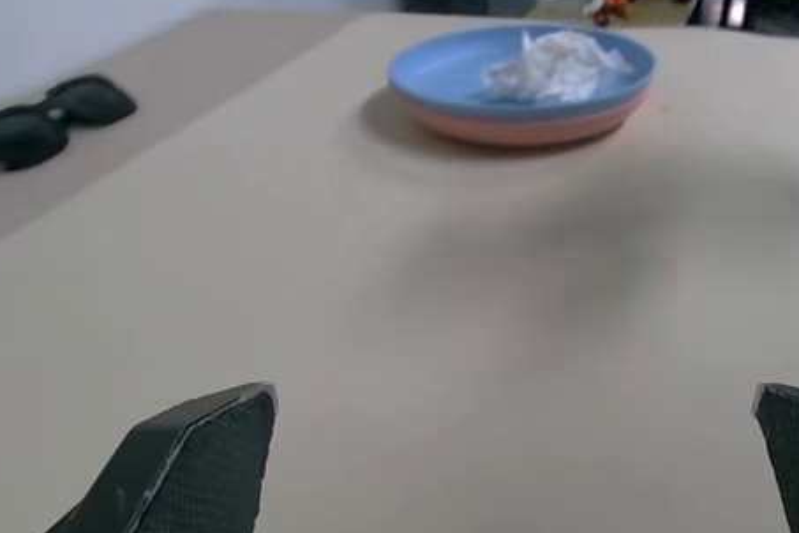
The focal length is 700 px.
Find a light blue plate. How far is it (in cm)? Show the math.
Pixel: (438, 73)
Edge pixels: (390, 73), (653, 73)
Size in the image = 653 − 390 = 263 px
Physical size ≈ 18.5 cm
Depth = focal length × physical size ÷ size in the image = 700 × 18.5 ÷ 263 = 49.2 cm
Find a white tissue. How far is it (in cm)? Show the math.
Pixel: (563, 67)
Edge pixels: (491, 67), (630, 67)
Size in the image = 630 − 491 = 139 px
Physical size ≈ 10.4 cm
Depth = focal length × physical size ÷ size in the image = 700 × 10.4 ÷ 139 = 52.4 cm
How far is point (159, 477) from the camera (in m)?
0.068
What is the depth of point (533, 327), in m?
0.313
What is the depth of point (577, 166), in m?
0.435
